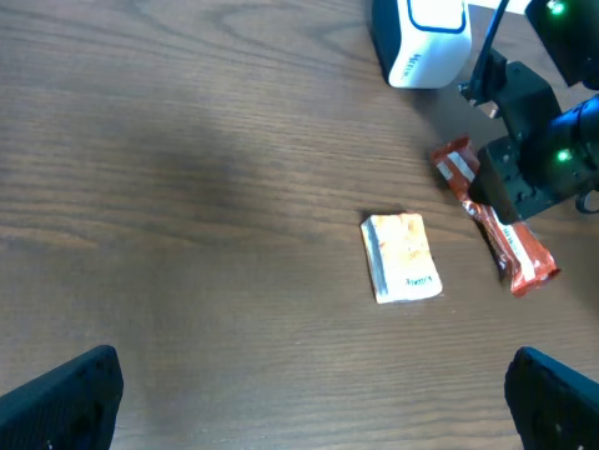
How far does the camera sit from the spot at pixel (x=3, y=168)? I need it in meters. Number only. 0.313
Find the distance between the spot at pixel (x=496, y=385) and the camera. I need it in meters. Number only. 0.348
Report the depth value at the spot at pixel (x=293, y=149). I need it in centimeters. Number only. 38.5
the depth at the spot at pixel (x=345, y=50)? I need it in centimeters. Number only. 45.3
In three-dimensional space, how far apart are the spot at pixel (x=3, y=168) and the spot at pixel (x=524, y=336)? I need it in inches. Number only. 18.4
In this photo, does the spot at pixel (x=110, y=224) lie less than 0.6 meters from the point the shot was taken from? Yes.
